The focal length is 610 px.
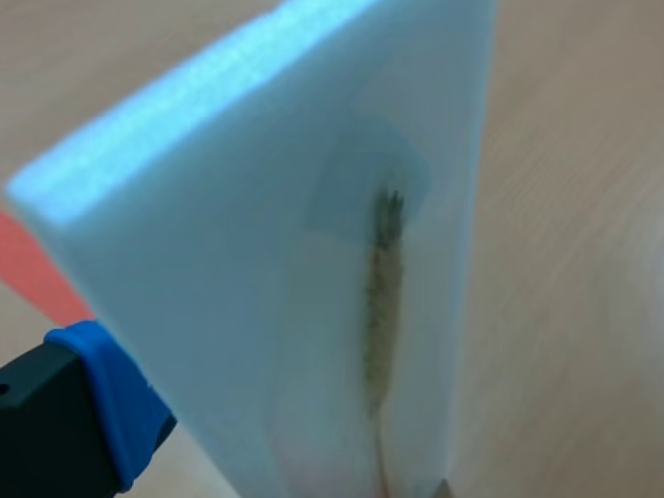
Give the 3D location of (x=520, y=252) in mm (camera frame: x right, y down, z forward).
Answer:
(63, 1, 197)

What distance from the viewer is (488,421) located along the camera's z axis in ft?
0.54

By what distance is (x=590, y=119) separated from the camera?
0.23 m

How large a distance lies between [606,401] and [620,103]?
0.13 metres

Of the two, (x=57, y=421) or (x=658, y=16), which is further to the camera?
(x=658, y=16)

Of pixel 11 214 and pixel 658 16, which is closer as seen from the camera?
pixel 11 214

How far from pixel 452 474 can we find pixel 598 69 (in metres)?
0.18

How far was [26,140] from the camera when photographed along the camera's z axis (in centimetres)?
25.7

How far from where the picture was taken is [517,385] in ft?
0.56

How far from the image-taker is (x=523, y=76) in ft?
0.82

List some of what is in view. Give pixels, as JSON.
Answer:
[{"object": "card", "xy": [280, 228]}]

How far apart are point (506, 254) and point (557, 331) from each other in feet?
0.10

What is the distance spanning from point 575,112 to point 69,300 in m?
0.20

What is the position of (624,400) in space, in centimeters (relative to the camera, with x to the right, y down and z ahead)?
(8.4, 4.3, 16.3)

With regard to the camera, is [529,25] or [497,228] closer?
[497,228]

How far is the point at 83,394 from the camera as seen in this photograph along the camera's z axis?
0.09 metres

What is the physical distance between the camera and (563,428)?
0.16 meters

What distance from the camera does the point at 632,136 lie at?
22.3 cm
